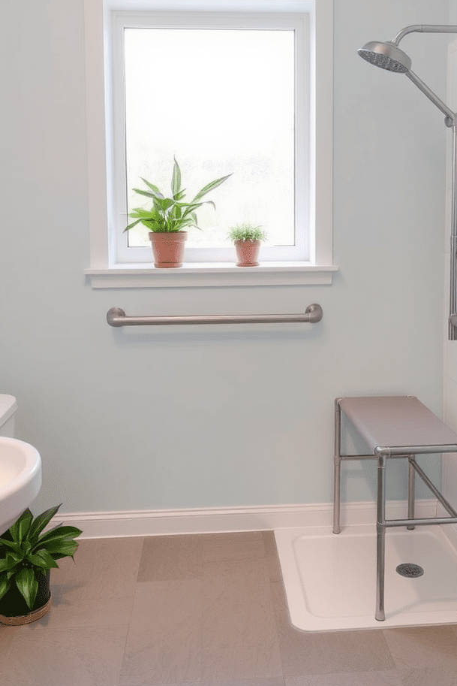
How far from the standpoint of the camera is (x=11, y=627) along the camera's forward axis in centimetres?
225

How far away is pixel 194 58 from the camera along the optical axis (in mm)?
2702

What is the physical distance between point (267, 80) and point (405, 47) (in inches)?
19.6

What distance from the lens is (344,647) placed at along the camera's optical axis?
2.10 metres

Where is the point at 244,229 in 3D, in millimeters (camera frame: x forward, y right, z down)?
(2635, 54, -388)

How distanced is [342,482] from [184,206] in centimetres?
112

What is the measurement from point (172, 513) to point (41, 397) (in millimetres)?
610

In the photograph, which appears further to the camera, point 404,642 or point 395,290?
point 395,290

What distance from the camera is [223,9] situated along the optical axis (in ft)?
8.61

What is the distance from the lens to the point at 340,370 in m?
2.72

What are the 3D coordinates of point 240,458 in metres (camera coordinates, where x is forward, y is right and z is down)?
(2.76, 0.04, 0.40)

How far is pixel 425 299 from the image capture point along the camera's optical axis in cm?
269

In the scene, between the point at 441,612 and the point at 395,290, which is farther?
the point at 395,290

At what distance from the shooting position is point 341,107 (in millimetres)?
2567

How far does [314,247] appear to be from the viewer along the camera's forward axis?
8.70ft

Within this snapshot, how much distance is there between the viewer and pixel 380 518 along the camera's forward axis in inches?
83.3

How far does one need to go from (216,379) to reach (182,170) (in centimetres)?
75

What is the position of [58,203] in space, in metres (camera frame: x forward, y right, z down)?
(2.58, -0.56, -0.46)

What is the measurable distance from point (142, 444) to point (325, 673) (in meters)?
1.03

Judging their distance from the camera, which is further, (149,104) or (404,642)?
(149,104)

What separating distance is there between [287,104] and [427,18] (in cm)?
56
